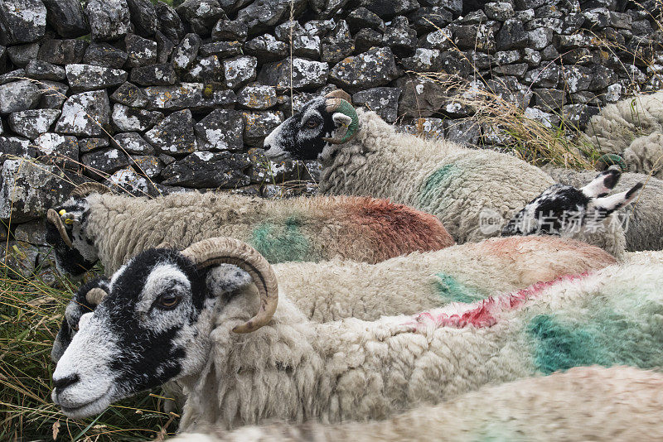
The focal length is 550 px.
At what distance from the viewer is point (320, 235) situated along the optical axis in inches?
126

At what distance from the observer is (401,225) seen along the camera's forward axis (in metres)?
3.36

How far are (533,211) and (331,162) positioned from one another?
1.91 metres

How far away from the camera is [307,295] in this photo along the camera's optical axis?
250cm

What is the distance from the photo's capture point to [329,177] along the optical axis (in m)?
4.95

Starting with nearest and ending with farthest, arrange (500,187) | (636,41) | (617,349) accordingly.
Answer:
(617,349)
(500,187)
(636,41)

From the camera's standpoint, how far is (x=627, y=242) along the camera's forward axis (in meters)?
4.46

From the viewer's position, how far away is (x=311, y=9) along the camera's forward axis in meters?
6.25

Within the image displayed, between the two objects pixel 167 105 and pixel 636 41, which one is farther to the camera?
pixel 636 41

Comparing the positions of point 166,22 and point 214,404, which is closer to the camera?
point 214,404

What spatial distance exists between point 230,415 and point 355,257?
1440mm

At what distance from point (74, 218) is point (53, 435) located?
1770 mm

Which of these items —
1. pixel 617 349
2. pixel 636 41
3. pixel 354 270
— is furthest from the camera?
pixel 636 41

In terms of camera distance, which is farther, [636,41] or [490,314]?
[636,41]

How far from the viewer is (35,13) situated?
5.15m

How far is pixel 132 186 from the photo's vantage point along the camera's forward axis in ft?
17.9

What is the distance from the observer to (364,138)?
486 centimetres

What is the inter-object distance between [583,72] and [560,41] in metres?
0.54

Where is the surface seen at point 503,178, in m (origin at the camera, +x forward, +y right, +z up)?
(4.14, 1.29, 0.32)

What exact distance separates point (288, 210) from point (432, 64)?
392 centimetres

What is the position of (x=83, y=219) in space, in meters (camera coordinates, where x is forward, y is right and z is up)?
(3.76, -1.69, 0.01)

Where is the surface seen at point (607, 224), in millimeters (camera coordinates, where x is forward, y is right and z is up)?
(3619, 1805, -24)

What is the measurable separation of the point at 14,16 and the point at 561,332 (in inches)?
213
